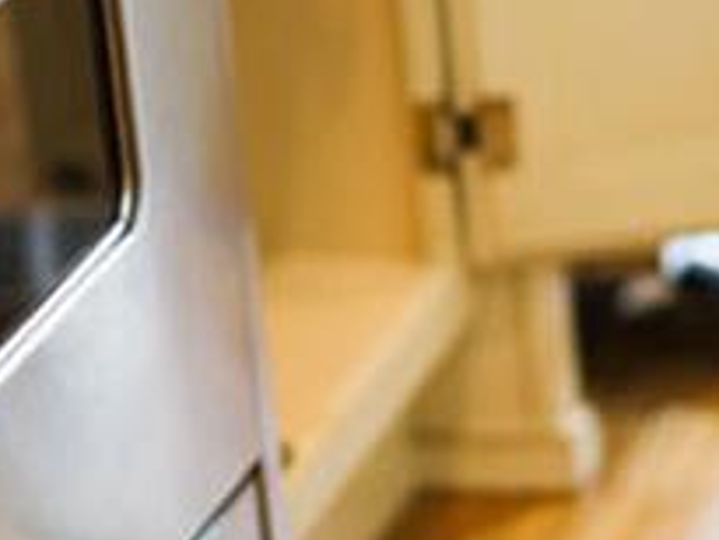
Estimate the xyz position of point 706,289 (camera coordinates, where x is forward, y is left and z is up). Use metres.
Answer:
(3.26, -0.27, -0.02)

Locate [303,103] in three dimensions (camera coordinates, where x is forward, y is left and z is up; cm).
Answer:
(304, 4, 12)

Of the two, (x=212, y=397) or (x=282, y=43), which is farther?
(x=282, y=43)

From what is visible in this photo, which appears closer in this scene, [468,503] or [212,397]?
[212,397]

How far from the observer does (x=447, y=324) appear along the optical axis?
303cm

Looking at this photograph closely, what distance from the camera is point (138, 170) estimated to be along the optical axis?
2.37 meters

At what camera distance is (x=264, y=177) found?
308 cm

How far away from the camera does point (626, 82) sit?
297cm

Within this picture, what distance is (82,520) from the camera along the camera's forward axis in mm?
2301

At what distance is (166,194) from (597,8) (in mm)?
628

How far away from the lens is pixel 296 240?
121 inches

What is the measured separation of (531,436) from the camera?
3.13 m

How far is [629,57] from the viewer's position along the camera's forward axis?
2.96m

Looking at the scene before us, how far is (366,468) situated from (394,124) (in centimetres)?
25

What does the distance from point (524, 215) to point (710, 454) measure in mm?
265

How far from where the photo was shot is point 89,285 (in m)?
2.30

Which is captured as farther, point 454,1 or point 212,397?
point 454,1

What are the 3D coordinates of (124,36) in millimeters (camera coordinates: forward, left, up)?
(2339, 131, 130)

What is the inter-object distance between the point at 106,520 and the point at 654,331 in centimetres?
108

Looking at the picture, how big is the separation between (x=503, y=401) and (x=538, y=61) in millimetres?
300

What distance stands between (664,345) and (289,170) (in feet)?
1.37
